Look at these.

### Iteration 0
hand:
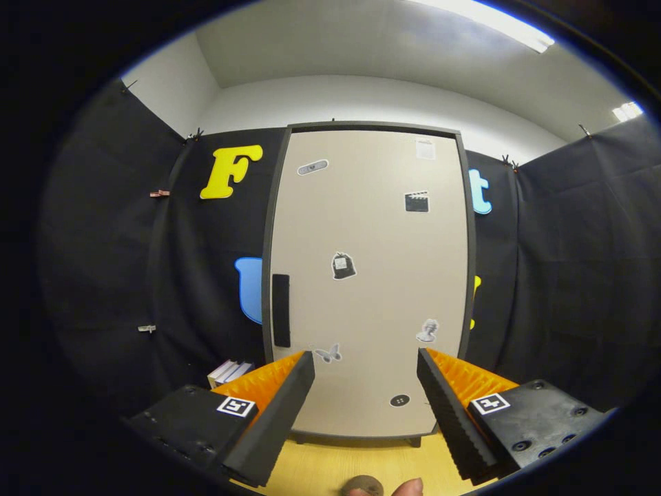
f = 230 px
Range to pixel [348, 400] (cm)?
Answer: About 34cm.
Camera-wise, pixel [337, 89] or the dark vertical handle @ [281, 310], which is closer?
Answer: The dark vertical handle @ [281, 310].

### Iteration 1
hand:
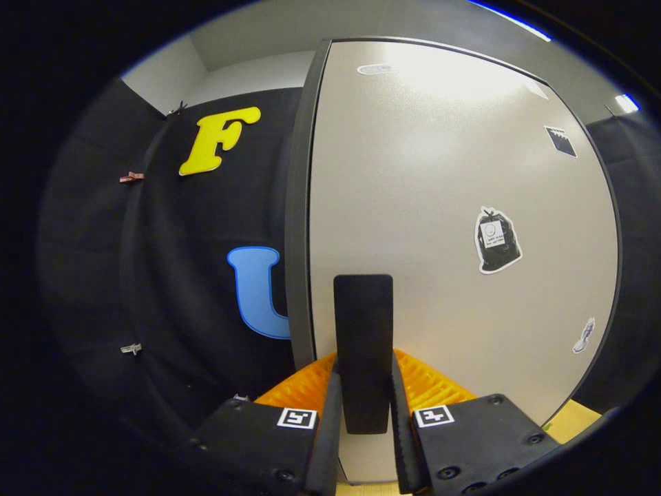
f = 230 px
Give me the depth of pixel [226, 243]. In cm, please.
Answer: About 60cm.

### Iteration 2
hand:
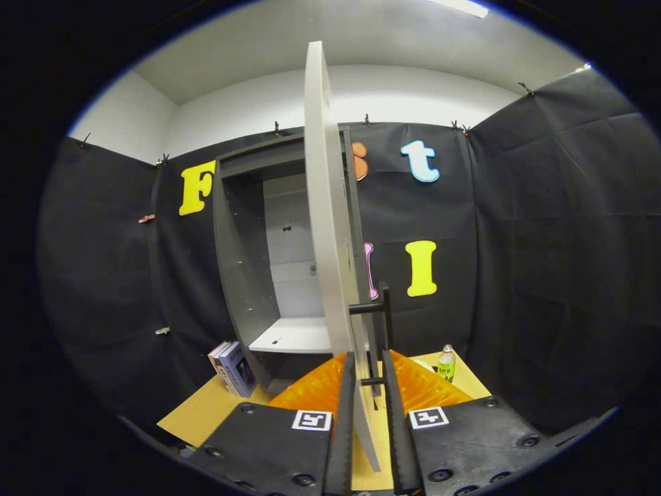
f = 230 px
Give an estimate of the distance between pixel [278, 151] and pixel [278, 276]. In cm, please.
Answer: About 49cm.
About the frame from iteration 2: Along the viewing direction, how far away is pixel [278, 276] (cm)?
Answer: About 80cm.
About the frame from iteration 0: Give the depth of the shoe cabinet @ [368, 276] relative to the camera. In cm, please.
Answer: About 36cm.
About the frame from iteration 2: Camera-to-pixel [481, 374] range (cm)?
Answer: About 85cm.
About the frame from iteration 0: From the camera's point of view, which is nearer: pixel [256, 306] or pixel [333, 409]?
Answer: Pixel [333, 409].
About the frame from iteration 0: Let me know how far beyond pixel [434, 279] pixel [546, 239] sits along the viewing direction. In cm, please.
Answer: About 32cm.
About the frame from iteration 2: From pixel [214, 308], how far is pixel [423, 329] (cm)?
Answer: About 103cm.
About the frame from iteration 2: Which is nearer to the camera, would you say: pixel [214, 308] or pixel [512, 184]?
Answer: Pixel [512, 184].
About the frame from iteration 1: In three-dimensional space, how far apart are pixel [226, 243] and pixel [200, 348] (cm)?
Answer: About 40cm.
